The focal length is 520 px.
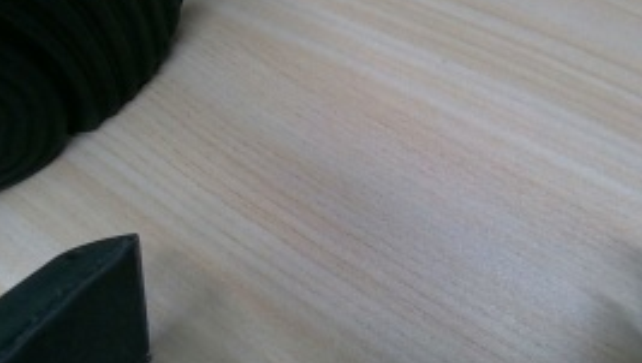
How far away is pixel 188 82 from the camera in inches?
5.14

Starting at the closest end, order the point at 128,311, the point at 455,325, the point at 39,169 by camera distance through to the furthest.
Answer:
the point at 128,311, the point at 455,325, the point at 39,169

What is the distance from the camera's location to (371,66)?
0.13 metres

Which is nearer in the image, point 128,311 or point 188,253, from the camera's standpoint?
point 128,311

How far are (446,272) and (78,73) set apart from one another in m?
0.09

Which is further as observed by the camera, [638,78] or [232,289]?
[638,78]

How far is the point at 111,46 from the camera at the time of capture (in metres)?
0.12

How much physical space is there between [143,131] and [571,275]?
0.324 feet

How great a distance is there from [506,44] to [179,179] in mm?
87

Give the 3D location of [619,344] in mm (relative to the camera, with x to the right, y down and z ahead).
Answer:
(57, 31, 94)

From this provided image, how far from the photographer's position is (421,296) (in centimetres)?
10.1

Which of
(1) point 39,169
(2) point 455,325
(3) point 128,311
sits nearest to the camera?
(3) point 128,311

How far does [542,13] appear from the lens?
0.14m

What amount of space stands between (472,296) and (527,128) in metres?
0.04

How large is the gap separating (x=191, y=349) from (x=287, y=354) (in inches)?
0.72

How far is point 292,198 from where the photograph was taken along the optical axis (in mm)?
113

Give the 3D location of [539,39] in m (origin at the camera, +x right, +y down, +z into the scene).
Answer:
(0.056, -0.036, 0.133)

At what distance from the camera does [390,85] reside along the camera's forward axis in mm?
127

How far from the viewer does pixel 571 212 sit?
10.8cm

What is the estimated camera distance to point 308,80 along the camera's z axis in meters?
0.13

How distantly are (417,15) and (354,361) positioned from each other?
0.09m

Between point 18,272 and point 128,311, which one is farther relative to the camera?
point 18,272

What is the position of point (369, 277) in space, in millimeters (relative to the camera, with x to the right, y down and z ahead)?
(10, 19, 103)
